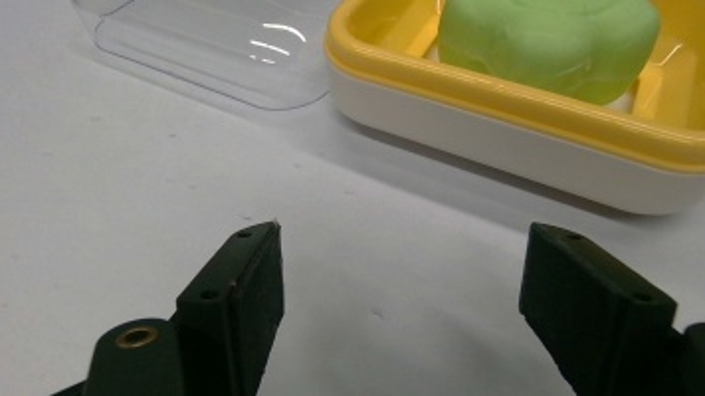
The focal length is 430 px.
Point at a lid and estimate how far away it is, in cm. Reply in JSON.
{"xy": [214, 46], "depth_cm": 19.7}
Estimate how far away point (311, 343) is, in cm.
12.0
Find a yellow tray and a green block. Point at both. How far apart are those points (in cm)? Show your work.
Yellow tray: at (500, 127), depth ≈ 12.6 cm
Green block: at (551, 38), depth ≈ 12.0 cm
Offset in the image plane ≈ 2.7 cm
Depth offset = 12.6 − 12.0 = 0.6 cm
Straight-line distance = √(offset in the image plane² + depth offset²) = √(2.7² + 0.6²) = 2.8 cm
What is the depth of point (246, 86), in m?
0.181
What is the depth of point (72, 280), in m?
0.133
